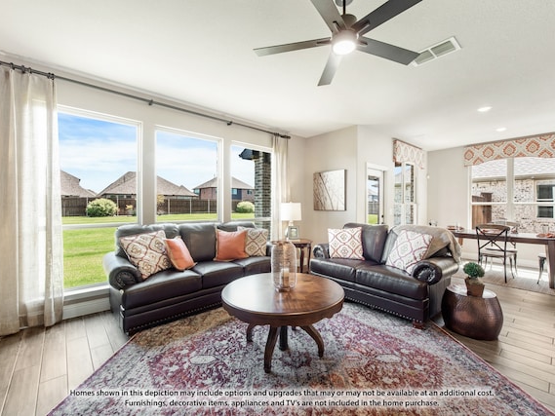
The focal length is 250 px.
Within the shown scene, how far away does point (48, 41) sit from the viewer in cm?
232

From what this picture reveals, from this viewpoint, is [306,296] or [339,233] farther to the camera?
[339,233]

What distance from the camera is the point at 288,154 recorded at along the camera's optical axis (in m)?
5.06

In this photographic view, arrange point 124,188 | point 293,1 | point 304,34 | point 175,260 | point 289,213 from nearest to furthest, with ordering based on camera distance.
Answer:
point 293,1, point 304,34, point 175,260, point 124,188, point 289,213

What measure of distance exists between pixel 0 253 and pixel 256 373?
266 centimetres

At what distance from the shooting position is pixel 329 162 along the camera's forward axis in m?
4.94

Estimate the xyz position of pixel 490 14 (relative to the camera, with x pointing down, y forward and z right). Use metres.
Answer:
(-1.46, 1.83, 1.61)

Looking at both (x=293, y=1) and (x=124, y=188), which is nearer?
(x=293, y=1)

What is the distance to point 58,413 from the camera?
4.87ft

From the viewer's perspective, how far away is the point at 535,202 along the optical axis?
4.97m

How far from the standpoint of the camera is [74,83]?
9.42 ft

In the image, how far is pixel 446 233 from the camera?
2.96 meters

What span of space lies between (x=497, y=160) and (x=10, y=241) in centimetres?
822

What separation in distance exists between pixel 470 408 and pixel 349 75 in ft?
9.97

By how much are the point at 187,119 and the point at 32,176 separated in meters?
1.95

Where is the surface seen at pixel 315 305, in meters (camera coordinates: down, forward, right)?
(0.70, 1.77, 0.28)

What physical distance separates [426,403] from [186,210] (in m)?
3.56

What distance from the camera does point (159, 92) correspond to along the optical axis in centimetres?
334

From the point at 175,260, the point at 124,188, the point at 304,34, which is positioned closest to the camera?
the point at 304,34

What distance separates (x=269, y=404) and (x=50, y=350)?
2.02 meters

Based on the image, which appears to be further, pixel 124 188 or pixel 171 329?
pixel 124 188

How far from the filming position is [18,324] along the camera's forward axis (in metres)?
2.45

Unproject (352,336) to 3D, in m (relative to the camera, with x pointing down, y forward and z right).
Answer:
(1.20, 2.29, 0.71)
